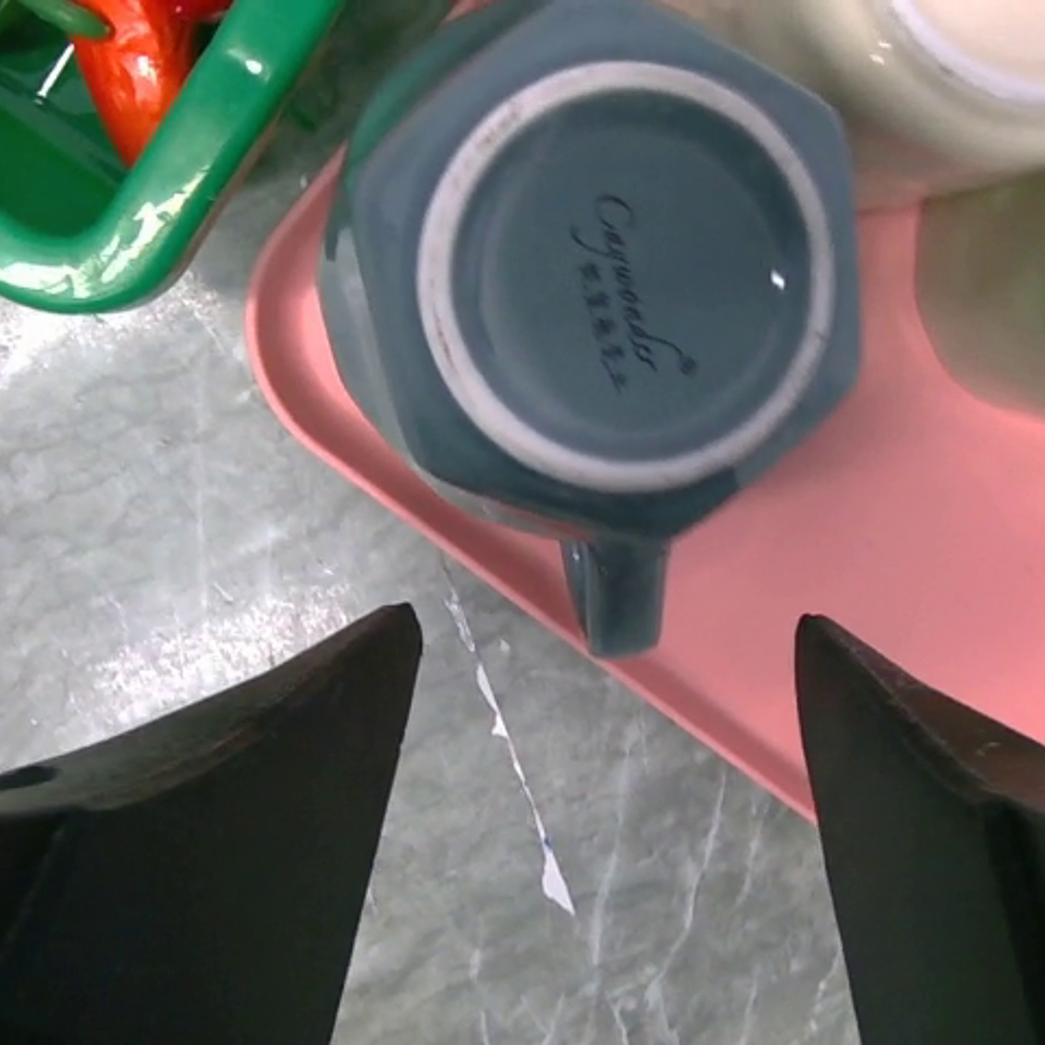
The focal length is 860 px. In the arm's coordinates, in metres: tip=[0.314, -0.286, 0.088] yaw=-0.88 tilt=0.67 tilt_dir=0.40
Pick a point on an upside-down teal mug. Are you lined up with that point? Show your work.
Upside-down teal mug: at (597, 284)
Going straight down, the gripper lands at: (597, 618)
Error right in the image ~ -0.008 m
Error up in the image ~ 0.056 m
Image right, in the arm's axes = (cos(yaw), sin(yaw)) = (cos(-0.88), sin(-0.88)) = (0.637, -0.771)
Image up, in the arm's axes = (-sin(yaw), cos(yaw)) = (0.771, 0.637)
Move = error right * image right + error up * image up = -0.008 * (0.637, -0.771) + 0.056 * (0.771, 0.637) = (0.038, 0.042) m
New position = tip + move = (0.314, -0.286) + (0.038, 0.042) = (0.352, -0.244) m
Distance to move = sqrt(0.038**2 + 0.042**2) = 0.057 m
Lined up (within 0.02 m)? 0.057 >= 0.02, so no
